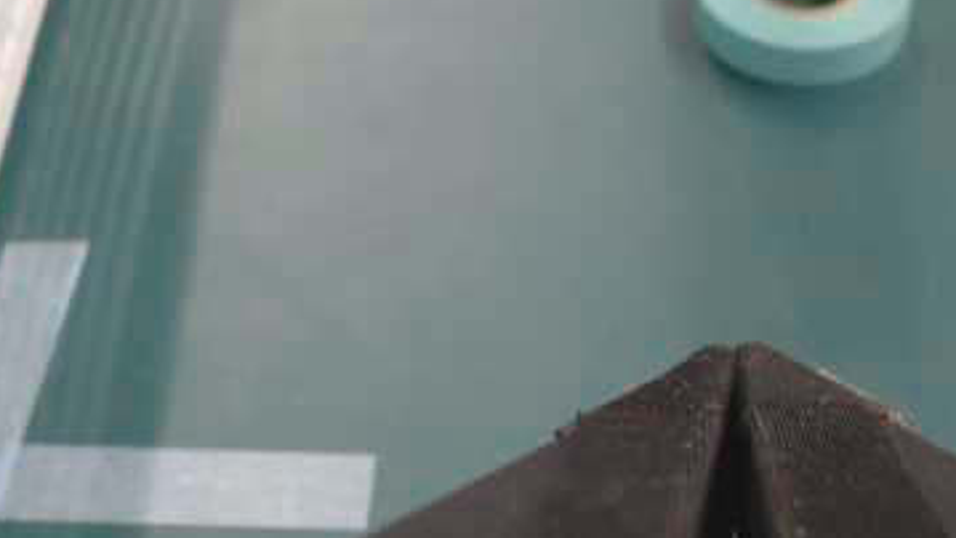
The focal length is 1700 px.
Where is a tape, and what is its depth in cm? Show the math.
Position in the image: (805, 1)
Edges: (696, 1), (912, 1)
Size in the image = 912 - 696 = 216 px
Real size: about 5.2 cm
Distance = focal length * real size / size in the image = 1700 * 5.2 / 216 = 40.9 cm
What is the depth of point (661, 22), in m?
0.417
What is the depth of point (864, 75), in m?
0.407
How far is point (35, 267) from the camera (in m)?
0.354
